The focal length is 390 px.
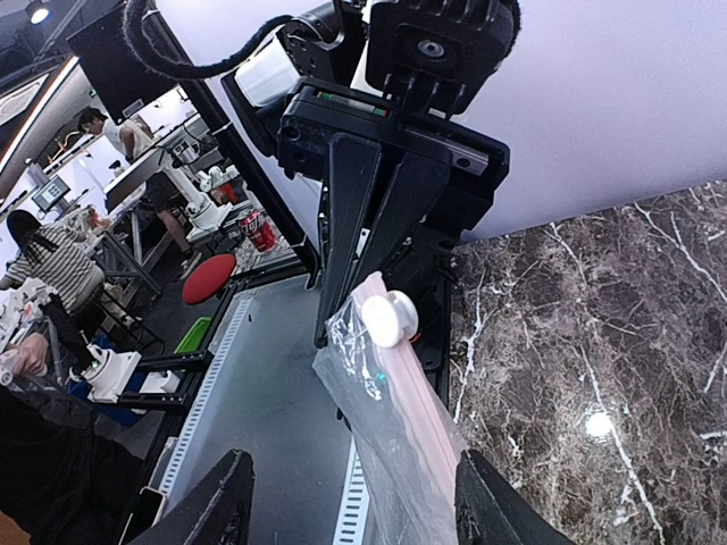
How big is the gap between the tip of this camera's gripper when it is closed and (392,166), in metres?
0.114

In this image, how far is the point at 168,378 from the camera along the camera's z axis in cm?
75.9

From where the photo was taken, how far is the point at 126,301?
9.586ft

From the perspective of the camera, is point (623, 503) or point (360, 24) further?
point (623, 503)

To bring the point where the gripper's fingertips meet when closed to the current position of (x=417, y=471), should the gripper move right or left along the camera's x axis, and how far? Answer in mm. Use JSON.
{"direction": "right", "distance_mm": 20}

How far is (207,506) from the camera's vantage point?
0.064 meters

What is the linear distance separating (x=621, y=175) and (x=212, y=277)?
1673mm

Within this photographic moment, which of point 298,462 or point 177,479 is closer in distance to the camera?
point 298,462

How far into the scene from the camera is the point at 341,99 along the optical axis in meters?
0.153

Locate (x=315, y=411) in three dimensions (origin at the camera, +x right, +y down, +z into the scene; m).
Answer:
(-0.057, 0.207, 0.557)

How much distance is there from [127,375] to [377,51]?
3.200 feet

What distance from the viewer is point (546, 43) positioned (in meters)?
0.456

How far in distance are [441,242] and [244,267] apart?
2.839 feet

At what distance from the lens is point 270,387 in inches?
25.00

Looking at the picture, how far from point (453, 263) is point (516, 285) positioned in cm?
12.9

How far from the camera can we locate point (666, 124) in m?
0.476

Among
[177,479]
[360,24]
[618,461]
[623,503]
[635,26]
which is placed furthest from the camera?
[177,479]

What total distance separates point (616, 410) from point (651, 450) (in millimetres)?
65

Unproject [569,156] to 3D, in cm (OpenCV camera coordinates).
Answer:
(36.1, -19.6, 56.1)

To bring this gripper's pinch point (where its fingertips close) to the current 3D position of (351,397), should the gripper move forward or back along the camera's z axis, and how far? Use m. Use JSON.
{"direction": "forward", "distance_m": 0.034}

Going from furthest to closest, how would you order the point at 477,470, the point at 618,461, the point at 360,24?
the point at 618,461, the point at 360,24, the point at 477,470

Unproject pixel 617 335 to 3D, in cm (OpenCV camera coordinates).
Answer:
(33.5, 7.9, 41.2)

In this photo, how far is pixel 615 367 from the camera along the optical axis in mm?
386

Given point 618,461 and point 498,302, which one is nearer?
point 618,461

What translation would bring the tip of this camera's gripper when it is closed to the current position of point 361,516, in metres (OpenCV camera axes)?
(0.010, 0.237, 0.309)

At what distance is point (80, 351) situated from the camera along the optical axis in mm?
770

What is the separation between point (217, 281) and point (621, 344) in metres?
1.635
